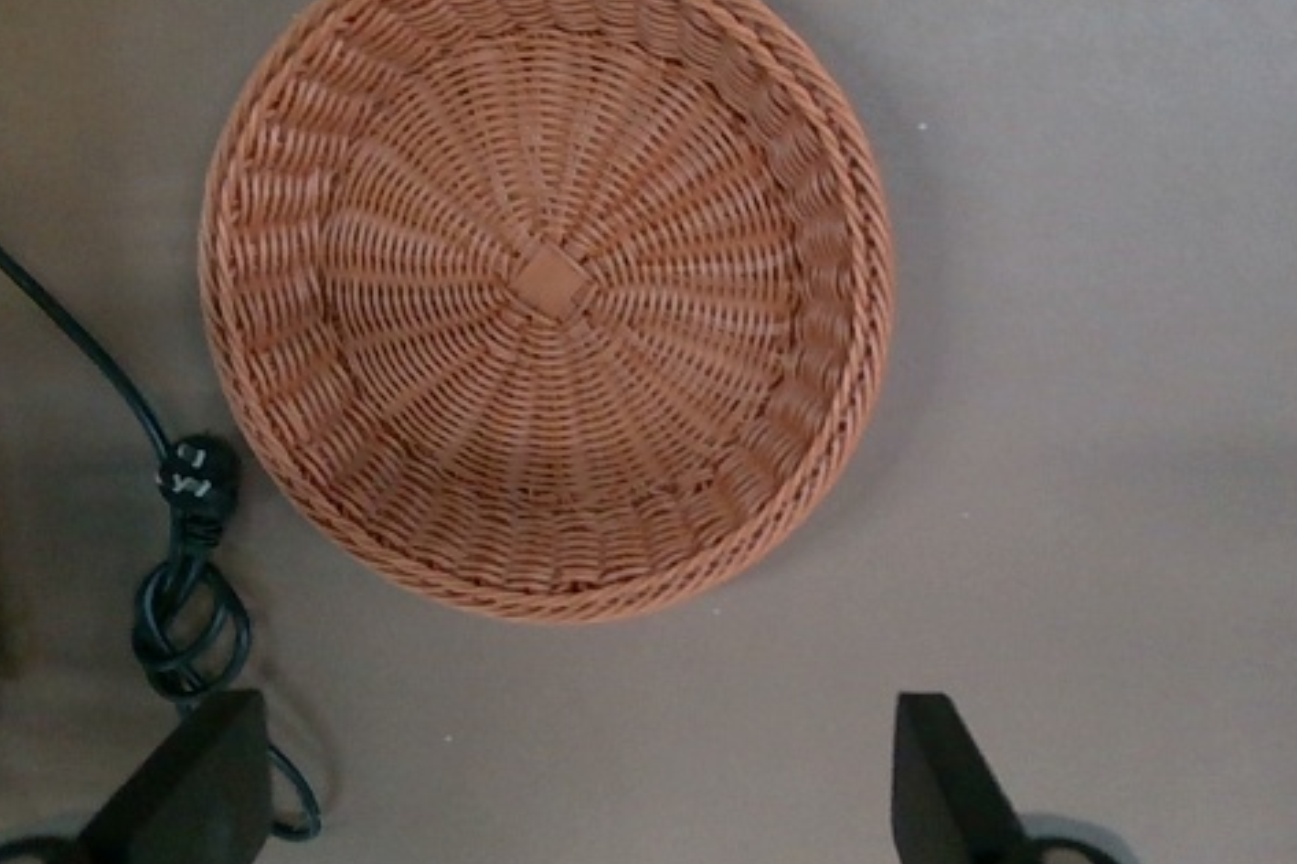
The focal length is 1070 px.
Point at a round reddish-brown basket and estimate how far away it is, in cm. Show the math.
Position in the image: (547, 242)
Edge pixels: (205, 228), (891, 314)
Apparent size = sqrt((891 - 205)^2 + (314 - 228)^2) = 691 px
Real size ≈ 28.7 cm
Depth = focal length * real size / apparent size = 1070 * 28.7 / 691 = 44.4 cm
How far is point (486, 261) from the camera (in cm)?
48.0
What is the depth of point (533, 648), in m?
0.535
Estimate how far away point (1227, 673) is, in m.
0.504
